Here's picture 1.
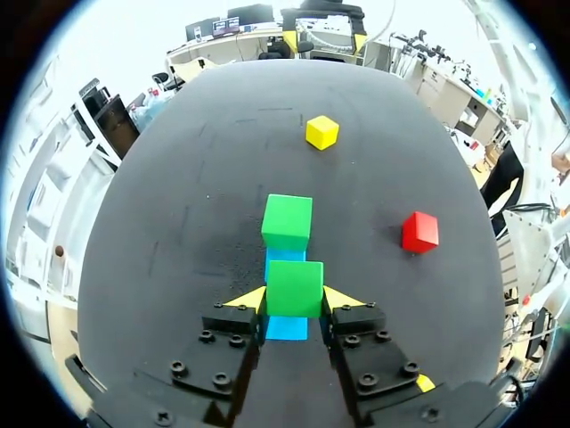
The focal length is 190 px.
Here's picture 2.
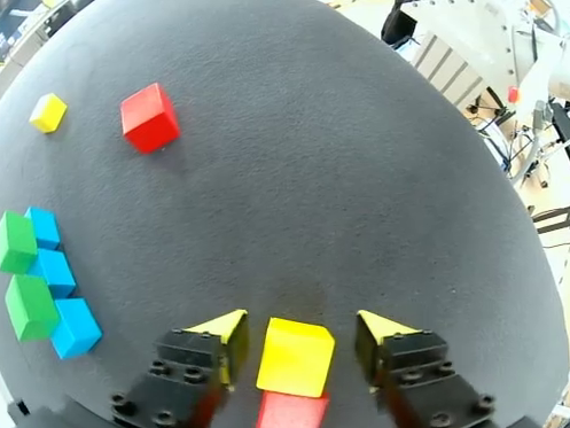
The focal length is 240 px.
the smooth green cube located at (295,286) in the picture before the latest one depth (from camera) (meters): 0.091
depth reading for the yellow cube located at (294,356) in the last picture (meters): 0.092
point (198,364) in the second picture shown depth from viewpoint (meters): 0.068
